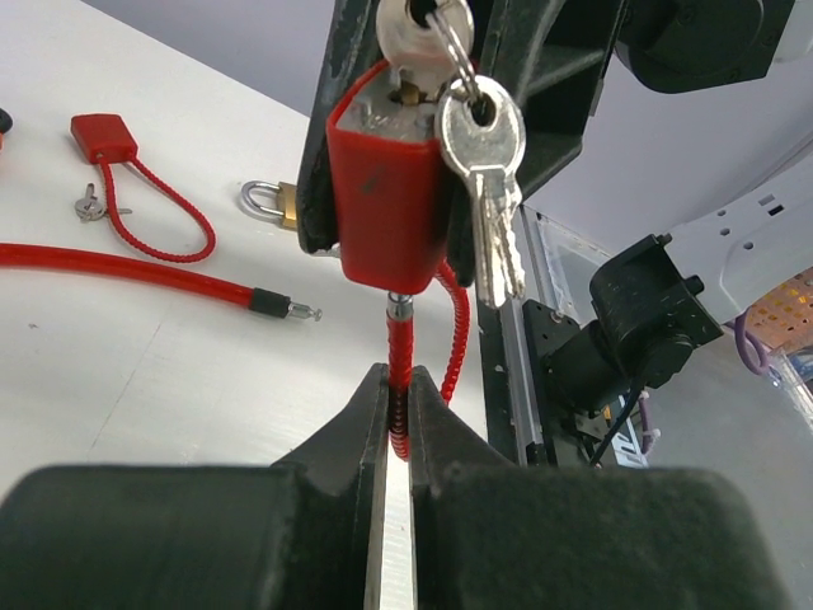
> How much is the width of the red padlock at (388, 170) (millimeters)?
18 millimeters
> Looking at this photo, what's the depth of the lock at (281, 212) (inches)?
15.9 inches
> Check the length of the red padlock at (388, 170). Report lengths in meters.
0.038 meters
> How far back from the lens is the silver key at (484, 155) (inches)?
2.8 inches
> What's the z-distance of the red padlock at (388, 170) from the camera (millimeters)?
72 millimeters
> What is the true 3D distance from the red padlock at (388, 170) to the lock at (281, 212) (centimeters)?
35.3 centimeters
